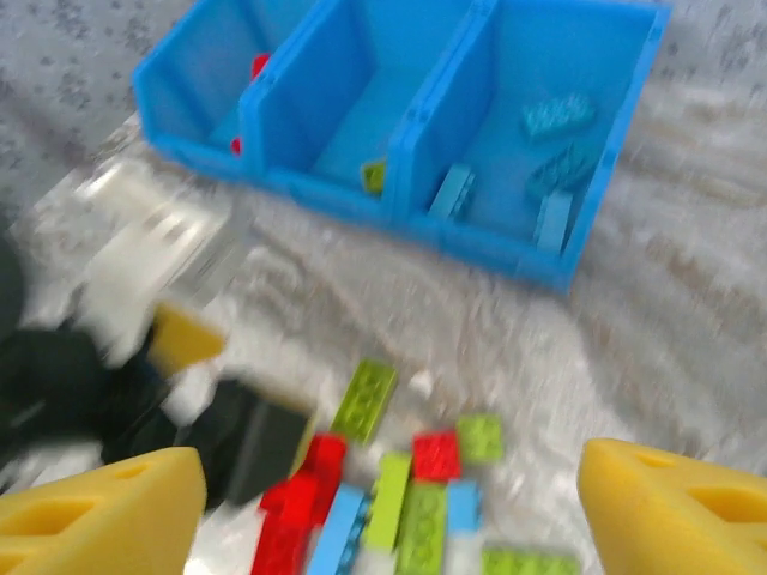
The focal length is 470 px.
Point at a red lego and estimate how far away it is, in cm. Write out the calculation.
Location: (435, 449)
Edge pixels: (435, 434), (437, 481)
Apparent size = √((437 - 435)² + (481 - 434)²) = 47 px
Physical size ≈ 3.1 cm
Depth = focal length · physical size / apparent size = 470 · 3.1 / 47 = 31.0 cm
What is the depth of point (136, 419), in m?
0.20
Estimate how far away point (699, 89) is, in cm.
47.7
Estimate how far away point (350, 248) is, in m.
0.46
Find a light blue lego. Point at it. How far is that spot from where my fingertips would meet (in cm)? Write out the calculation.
Where the fingertips would meet: pixel (390, 465), depth ≈ 9.3 cm
Light blue lego: pixel (333, 556), depth ≈ 31.7 cm
Ahead = object depth - fingertip depth = 31.7 - 9.3 = 22.4 cm
Right of the fingertips ≈ -3.6 cm
Down from the fingertips ≈ 14.8 cm
Straight-line distance = √(ahead² + right² + down²) = √(22.4² + (-3.6)² + 14.8²) = 27.1 cm
